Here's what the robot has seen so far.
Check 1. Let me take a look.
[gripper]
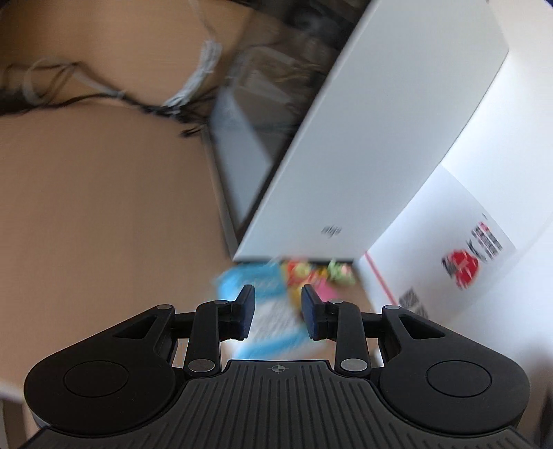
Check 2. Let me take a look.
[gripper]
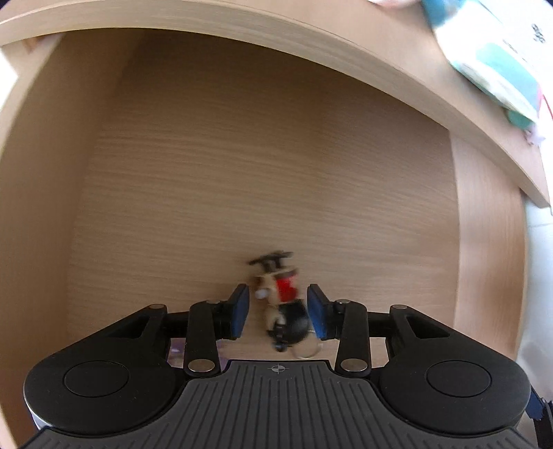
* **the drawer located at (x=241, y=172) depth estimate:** 17 cm.
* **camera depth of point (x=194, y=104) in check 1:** 51 cm.
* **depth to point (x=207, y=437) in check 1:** 4 cm.
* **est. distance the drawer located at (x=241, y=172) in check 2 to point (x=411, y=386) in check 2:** 16 cm.
